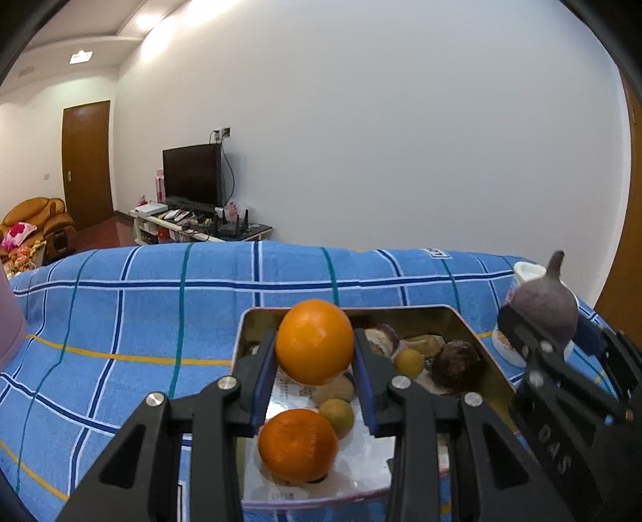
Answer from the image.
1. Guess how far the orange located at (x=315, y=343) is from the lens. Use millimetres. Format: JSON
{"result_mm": 94}
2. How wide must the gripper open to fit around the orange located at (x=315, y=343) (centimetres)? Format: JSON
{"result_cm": 3.3}
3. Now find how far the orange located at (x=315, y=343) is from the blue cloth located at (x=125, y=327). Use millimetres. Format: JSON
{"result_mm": 220}
